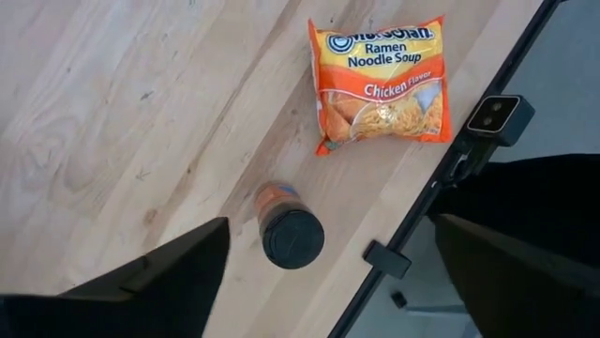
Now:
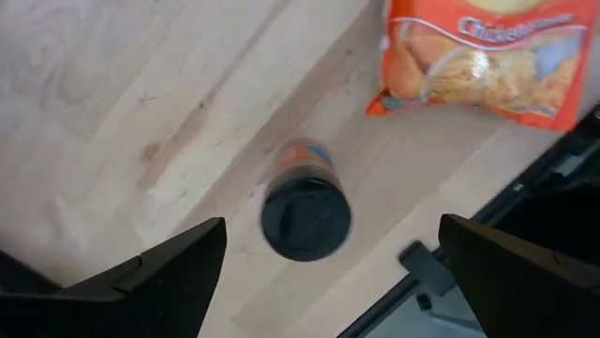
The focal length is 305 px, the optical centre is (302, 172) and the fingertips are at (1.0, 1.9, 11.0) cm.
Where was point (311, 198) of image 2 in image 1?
[294, 223]
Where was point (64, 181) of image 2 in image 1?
[75, 256]
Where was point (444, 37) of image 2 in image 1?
[357, 99]
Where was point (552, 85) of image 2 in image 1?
[432, 114]
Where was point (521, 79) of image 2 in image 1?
[412, 114]
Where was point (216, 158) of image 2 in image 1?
[206, 210]
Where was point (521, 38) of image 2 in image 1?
[404, 91]
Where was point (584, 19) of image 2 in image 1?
[437, 73]
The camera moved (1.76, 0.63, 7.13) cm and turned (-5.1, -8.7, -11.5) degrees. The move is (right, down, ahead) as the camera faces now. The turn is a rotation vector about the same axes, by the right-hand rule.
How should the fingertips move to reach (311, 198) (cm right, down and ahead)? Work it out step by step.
Match in image 1: (294, 223)
Lens distortion: small
Without the rotation = (294, 223) rotated by (5.1, 8.7, 11.5) degrees = (333, 198)
Parallax in x = 333 - 311 = 22 px
Pixels from centre = 333 - 302 = 31 px
Depth = (focal length * move right - pixels from centre * move ahead) / parallax = (305 * 1.76 - 31 * 7.13) / 22 = (536.8 - 221.03) / 22 = 315.77 / 22 = 14.4 cm
Right of the camera = (x - centre x) * depth / focal length = (311 - 302) * 14.4 / 305 = 0.4 cm
Down from the camera = (y - centre y) * depth / focal length = (198 - 172) * 14.4 / 305 = 1.2 cm
Offset = (right, down, depth) - fingertips = (0.4, 1.2, 14.4) - (1.0, 1.9, 11.0) = (-0.6, -0.7, 3.4) cm
Between the fingers? no
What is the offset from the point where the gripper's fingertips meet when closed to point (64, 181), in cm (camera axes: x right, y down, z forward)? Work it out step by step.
Match in image 1: (75, 256)
Lens distortion: small
Without the rotation = (75, 256) rotated by (5.1, 8.7, 11.5) degrees = (134, 184)
Parallax in x = 134 - 64 = 70 px
Pixels from centre = 134 - 302 = -168 px
Depth = (focal length * move right - pixels from centre * move ahead) / parallax = (305 * 1.76 - (-168) * 7.13) / 70 = (536.8 - (-1197.84)) / 70 = 1734.64 / 70 = 24.8 cm
Right of the camera: about -19.6 cm
Down from the camera: about 0.8 cm
Offset = (right, down, depth) - fingertips = (-19.6, 0.8, 24.8) - (1.0, 1.9, 11.0) = (-20.6, -1.1, 13.8) cm
Between the fingers? no
